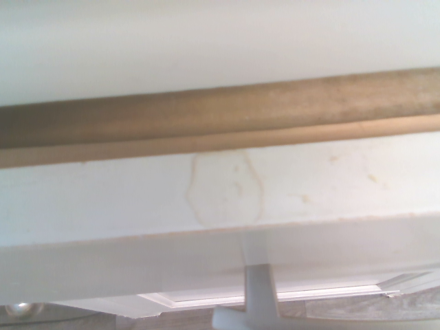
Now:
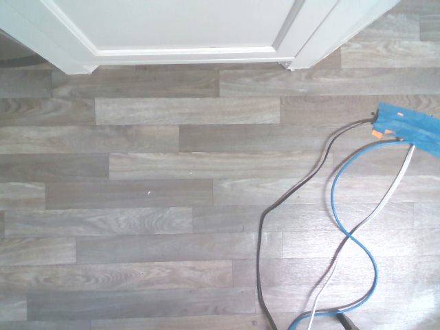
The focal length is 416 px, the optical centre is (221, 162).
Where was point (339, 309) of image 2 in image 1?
out of view
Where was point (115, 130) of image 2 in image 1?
out of view
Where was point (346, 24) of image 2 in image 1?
out of view
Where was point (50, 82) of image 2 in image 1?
[114, 327]
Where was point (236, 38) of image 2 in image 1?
[336, 281]
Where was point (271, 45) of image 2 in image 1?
[376, 284]
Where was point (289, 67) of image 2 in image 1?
[388, 295]
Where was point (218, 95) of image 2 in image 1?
out of view
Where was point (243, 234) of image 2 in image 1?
out of view
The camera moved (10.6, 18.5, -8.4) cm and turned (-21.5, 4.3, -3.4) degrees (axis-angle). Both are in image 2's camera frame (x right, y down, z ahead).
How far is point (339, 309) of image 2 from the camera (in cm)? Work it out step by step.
In image 1: out of view, so can't triangulate
Depth ≈ 104.5 cm
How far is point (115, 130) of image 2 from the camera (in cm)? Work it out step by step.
In image 1: out of view, so can't triangulate
Depth ≈ 102.0 cm
